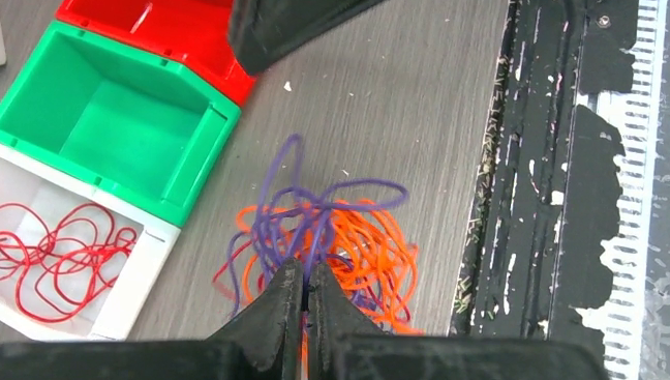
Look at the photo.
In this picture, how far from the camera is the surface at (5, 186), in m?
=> Approx. 0.380 meters
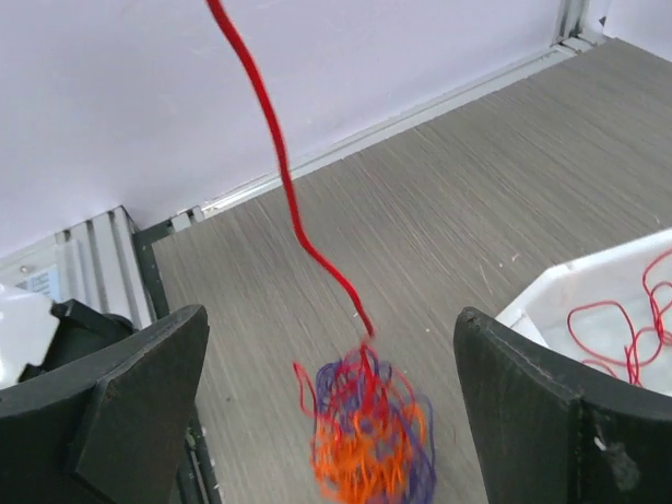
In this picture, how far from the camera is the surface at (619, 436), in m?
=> Approx. 0.062 meters
